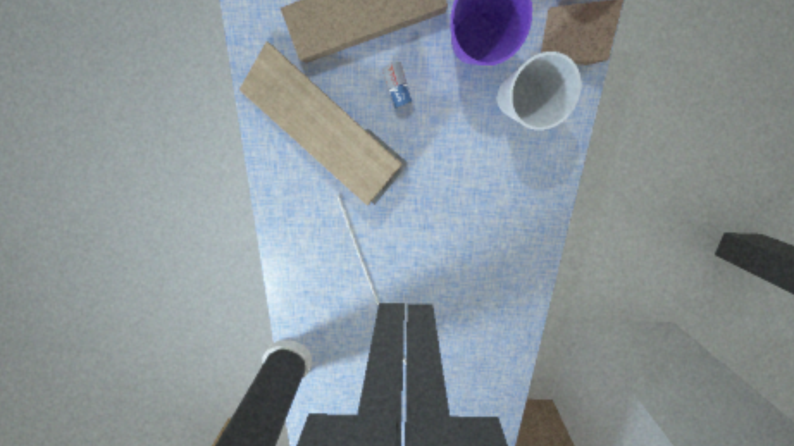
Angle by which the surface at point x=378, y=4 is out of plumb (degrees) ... 90
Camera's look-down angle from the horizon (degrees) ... 71
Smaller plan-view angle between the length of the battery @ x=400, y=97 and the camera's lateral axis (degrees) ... 71
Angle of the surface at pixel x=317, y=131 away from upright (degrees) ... 77
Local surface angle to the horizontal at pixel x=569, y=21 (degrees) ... 39
